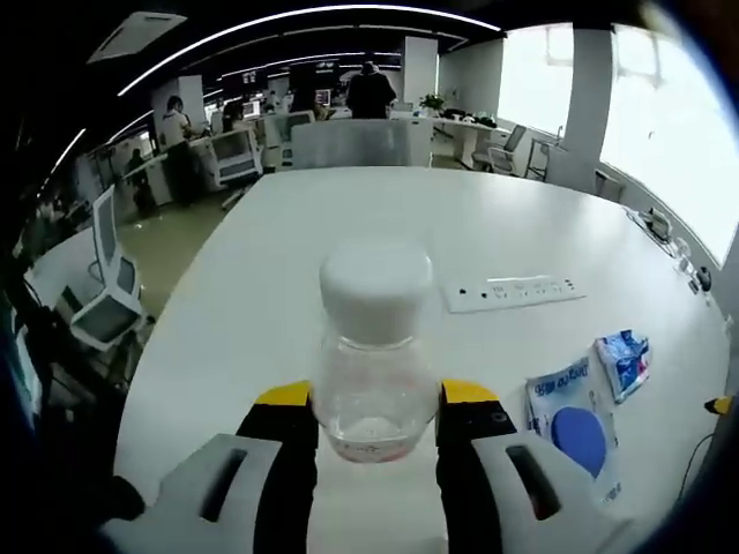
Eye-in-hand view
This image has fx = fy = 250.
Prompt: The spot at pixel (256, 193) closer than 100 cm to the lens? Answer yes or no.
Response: yes

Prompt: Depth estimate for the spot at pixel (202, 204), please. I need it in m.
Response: 2.354

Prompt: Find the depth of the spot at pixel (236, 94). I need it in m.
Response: 2.119

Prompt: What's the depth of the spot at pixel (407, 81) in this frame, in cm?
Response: 414.5

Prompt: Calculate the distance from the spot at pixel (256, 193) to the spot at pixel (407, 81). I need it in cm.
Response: 546.8

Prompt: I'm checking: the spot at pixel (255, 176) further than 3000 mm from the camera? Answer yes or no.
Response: no

